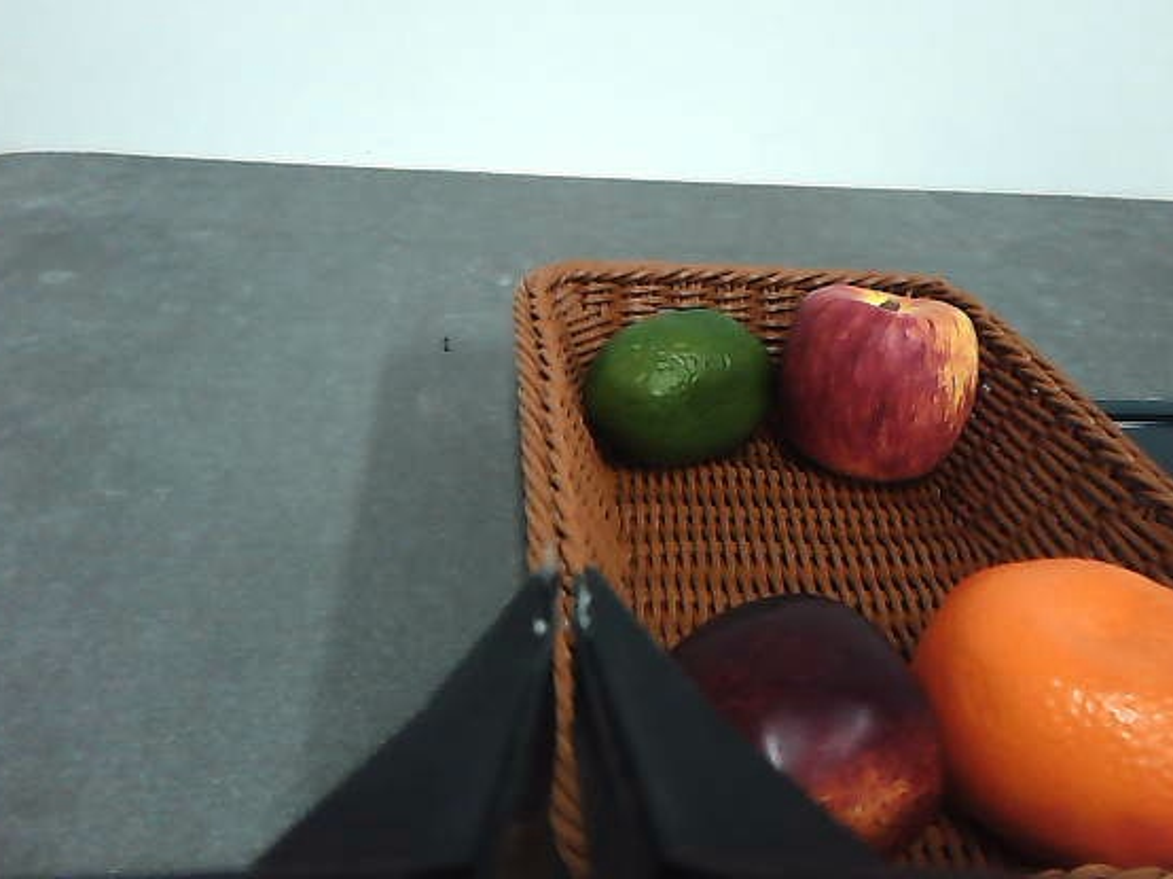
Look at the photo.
Q1. Using a heat-style depth colormap where near is light and far is dark, would the green fruit at (680, 382) or the orange fruit at (1070, 672) be the darker patch? Answer the orange fruit at (1070, 672) or the green fruit at (680, 382).
Options: the orange fruit | the green fruit
A1. the green fruit

Q2. Sweeping sideways from the photo's centre, which direction gets you to the edge without ever passing the red-yellow apple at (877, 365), right or left?
Options: right | left
A2. left

Q3. Is the claim 'the basket at (1042, 477) is not on the right side of the photo' correct?
Options: no | yes
A3. no

Q4. To make the red-yellow apple's bounding box enclose the green fruit at (680, 382) as well, do you extend it on the right or left side?
Options: right | left
A4. left

Q5. Sweeping your gaze down the frame from its upper edge, which would you notice first, the orange fruit at (1070, 672) or the red-yellow apple?
Options: the red-yellow apple | the orange fruit
A5. the red-yellow apple

Q6. A robot must reject the incorrect claim about distance to the camera. Which does it reject: the orange fruit at (1070, 672) is nearer or the red-yellow apple is nearer?
Options: the red-yellow apple is nearer | the orange fruit is nearer
A6. the red-yellow apple is nearer

